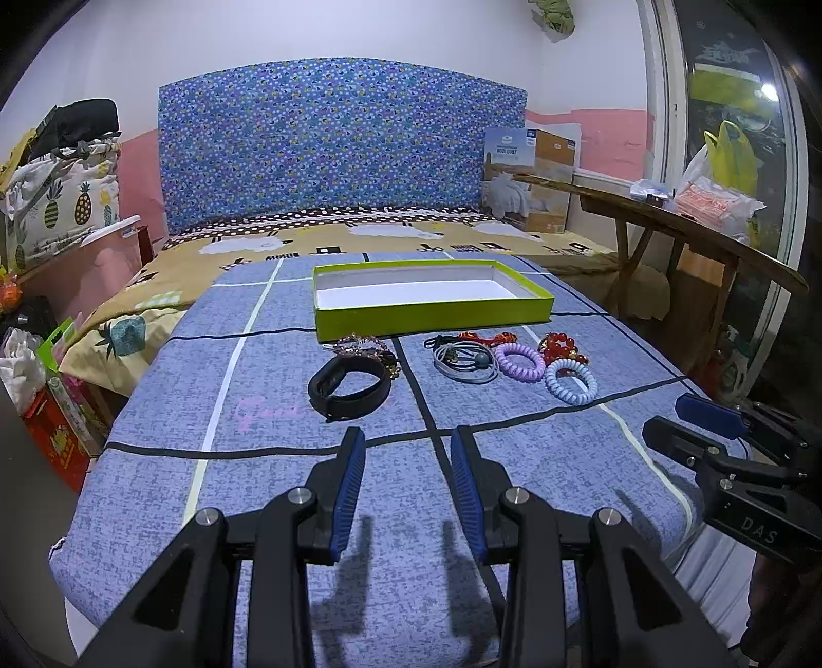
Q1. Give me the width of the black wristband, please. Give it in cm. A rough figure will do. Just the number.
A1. 6

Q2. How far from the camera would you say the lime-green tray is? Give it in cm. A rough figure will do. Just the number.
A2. 41

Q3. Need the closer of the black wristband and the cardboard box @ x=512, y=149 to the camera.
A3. black wristband

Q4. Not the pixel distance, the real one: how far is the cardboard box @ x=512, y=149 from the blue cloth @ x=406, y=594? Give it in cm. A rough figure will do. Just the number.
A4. 163

